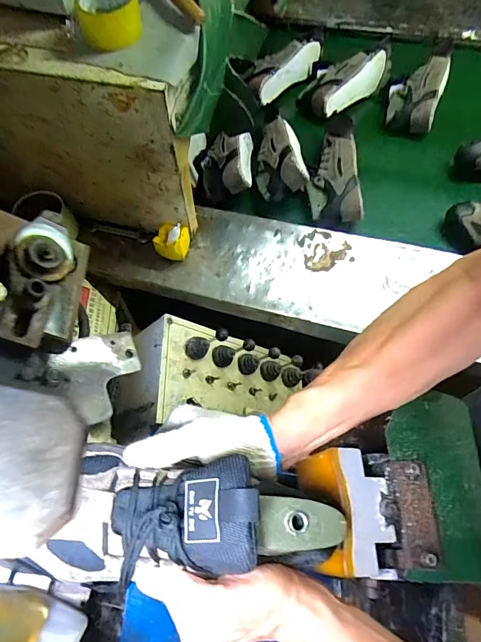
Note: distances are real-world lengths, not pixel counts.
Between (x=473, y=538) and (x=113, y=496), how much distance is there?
30.9cm

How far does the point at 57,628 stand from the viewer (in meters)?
0.30

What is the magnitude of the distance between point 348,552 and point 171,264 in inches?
27.27

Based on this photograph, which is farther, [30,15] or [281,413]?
[30,15]

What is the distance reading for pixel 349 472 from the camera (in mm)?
359

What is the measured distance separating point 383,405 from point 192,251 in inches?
24.60

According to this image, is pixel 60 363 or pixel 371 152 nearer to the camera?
pixel 60 363

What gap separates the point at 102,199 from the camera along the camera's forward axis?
87.9 centimetres

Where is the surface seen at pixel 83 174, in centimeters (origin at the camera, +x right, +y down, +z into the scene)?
(-31.1, -28.8, 82.5)

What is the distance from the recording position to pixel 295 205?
990 mm

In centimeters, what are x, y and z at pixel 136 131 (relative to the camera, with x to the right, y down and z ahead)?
(-17.4, -31.4, 70.5)

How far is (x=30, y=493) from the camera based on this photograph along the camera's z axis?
0.362 ft

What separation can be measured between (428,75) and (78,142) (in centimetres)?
87.9

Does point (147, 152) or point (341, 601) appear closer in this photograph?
point (341, 601)

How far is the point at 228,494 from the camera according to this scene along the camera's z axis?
275mm

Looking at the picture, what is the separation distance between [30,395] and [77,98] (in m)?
0.70

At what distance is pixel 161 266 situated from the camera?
899mm

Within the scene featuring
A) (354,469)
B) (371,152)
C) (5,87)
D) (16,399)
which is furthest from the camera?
(371,152)

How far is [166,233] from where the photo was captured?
34.42 inches

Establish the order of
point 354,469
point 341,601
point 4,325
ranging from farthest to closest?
point 354,469 → point 341,601 → point 4,325

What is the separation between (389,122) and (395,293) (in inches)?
20.50

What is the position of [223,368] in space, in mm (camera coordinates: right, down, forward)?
(-33, 88, 768)

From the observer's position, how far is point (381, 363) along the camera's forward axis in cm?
36.6
